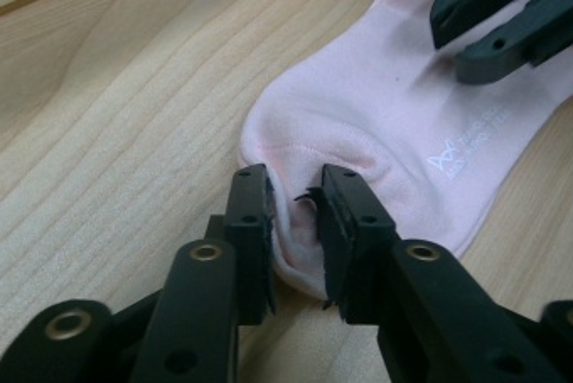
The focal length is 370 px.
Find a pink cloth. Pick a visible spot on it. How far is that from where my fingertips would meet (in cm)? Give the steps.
Where the fingertips would meet: pixel (300, 209), depth ≈ 11.2 cm
Pink cloth: pixel (368, 110), depth ≈ 12.1 cm
Ahead = object depth - fingertip depth = 12.1 - 11.2 = 0.9 cm
Right of the fingertips ≈ 2.3 cm
Down from the fingertips ≈ -3.2 cm
Distance = √(ahead² + right² + down²) = √(0.9² + 2.3² + (-3.2)²) = 4.0 cm
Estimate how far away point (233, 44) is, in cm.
13.8
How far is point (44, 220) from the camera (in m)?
0.10
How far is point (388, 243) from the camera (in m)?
0.07
